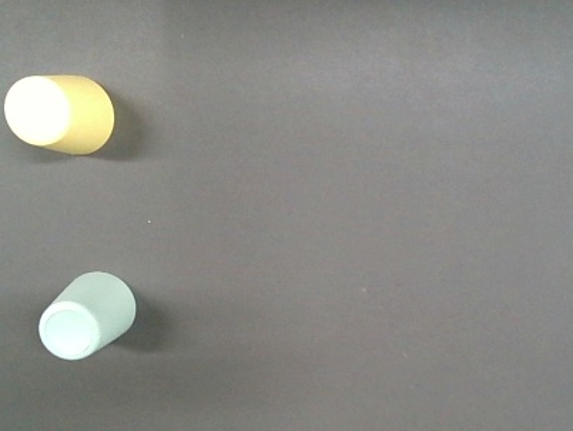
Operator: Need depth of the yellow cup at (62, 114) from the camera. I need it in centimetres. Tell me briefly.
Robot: The yellow cup at (62, 114) lies at roughly 47.3 cm from the camera.
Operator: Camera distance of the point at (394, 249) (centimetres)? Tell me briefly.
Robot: The camera sees the point at (394, 249) at a depth of 57.1 cm.
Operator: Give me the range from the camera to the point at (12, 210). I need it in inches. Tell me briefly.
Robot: The distance from the camera to the point at (12, 210) is 22.3 in.
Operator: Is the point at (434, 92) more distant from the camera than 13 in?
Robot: yes
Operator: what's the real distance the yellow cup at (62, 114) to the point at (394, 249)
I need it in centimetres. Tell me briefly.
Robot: The Euclidean distance from the yellow cup at (62, 114) to the point at (394, 249) measures 33.7 cm.
